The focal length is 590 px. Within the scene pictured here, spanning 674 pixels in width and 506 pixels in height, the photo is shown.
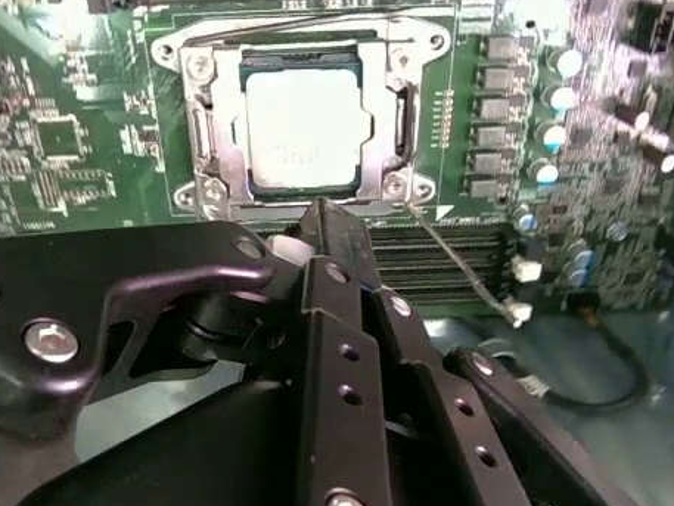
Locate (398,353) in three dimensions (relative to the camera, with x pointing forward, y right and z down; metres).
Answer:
(0.110, 0.011, 0.019)

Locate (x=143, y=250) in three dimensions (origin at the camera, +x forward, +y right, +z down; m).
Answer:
(0.097, -0.033, 0.000)

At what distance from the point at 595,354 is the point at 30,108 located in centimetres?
24.3

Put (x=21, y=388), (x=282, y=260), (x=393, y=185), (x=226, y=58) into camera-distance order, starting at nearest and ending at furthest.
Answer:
1. (x=21, y=388)
2. (x=282, y=260)
3. (x=226, y=58)
4. (x=393, y=185)

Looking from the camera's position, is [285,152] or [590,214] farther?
[590,214]

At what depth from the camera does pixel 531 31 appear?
209mm

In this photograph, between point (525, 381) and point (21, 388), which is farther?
point (525, 381)

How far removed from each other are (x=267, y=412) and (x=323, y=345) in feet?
0.048

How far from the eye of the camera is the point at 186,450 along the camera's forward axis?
0.231ft

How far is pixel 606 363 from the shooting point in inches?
9.62

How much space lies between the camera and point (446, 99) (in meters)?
0.219

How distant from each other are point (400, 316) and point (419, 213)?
0.388 ft

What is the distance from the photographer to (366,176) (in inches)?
8.80

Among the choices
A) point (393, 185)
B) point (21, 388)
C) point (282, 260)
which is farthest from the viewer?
point (393, 185)

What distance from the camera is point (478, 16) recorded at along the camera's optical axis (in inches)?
8.08

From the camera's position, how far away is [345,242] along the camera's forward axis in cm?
14.5

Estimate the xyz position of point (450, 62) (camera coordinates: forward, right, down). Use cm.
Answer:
(21.2, 4.0, -6.7)

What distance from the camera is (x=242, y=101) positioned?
20.6cm

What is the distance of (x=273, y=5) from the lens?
19.6 cm

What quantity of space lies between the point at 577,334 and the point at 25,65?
0.246 meters

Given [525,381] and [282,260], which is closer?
[282,260]

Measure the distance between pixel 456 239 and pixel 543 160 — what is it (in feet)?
0.147
